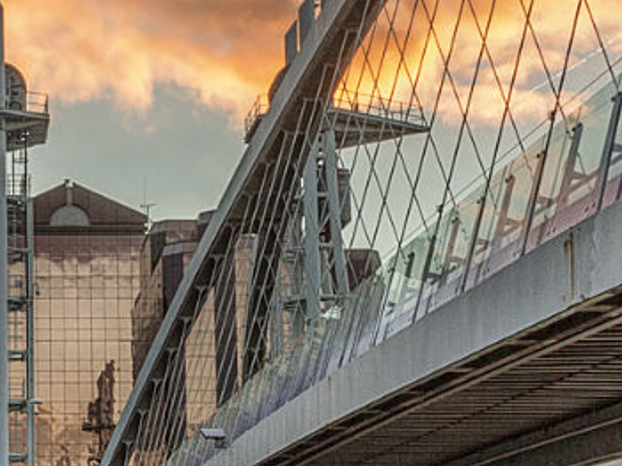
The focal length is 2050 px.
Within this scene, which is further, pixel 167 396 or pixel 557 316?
pixel 167 396

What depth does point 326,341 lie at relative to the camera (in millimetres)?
24206

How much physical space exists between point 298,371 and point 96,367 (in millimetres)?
54430

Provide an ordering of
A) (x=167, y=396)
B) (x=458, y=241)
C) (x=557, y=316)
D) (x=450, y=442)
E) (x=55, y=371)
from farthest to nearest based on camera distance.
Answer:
(x=55, y=371)
(x=167, y=396)
(x=450, y=442)
(x=458, y=241)
(x=557, y=316)

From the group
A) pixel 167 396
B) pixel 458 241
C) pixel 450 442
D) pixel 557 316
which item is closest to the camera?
pixel 557 316

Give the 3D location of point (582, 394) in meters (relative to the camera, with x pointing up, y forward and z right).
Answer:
(-1.64, 21.41, 2.69)

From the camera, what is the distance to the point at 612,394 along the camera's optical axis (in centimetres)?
2152

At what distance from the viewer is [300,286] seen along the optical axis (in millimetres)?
37408

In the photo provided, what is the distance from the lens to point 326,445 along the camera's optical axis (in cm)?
2523

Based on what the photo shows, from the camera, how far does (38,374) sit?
3109 inches

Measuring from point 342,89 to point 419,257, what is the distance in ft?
34.7

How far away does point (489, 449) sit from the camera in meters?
26.8

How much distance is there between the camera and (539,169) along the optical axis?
57.7 feet

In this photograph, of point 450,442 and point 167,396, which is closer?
point 450,442

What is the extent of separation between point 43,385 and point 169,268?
667 centimetres

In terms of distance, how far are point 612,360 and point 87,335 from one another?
6143 centimetres

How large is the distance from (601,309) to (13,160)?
123ft

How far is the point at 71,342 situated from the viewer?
3116 inches

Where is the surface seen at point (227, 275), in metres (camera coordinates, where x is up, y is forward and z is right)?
(-0.85, 41.26, -1.67)

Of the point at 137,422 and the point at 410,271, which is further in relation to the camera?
the point at 137,422

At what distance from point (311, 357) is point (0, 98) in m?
25.0

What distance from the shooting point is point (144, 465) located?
40.6m

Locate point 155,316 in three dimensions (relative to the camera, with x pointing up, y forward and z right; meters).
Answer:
(-3.21, 79.38, -6.01)
